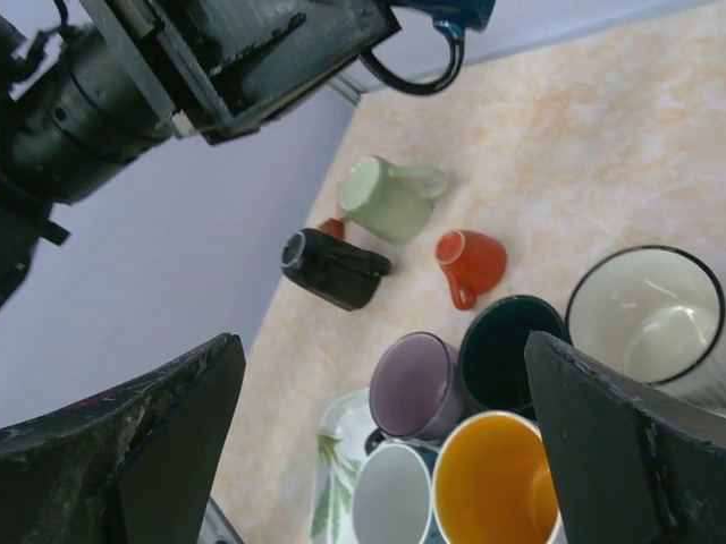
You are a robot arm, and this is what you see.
### Suppose a depth-based mist overlay is applied to the picture. Which of the yellow-lined mug at (495, 498) or the orange mug at (472, 254) would be hidden more by the mist? Format: JSON
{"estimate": "the orange mug"}

### If the orange mug at (472, 254) and the yellow-lined mug at (495, 498) swapped places, would the orange mug at (472, 254) look smaller to the camera afterward? Format: JSON
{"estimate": "no"}

